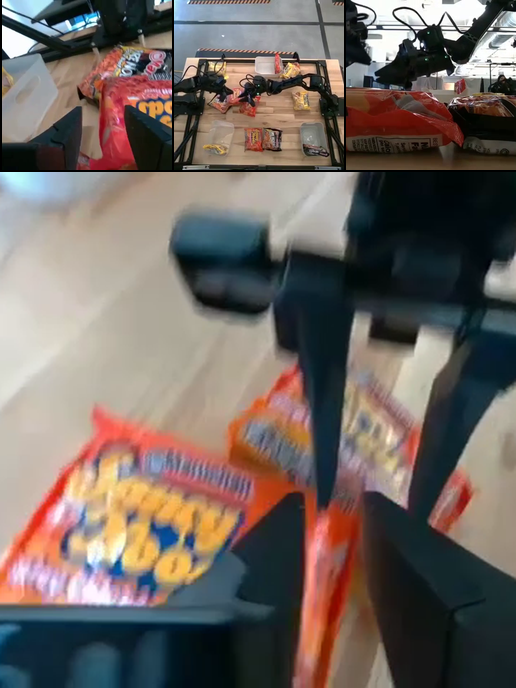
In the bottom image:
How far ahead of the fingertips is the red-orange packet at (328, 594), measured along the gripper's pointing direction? 2.4 in from the fingertips.
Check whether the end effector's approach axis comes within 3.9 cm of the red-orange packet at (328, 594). No
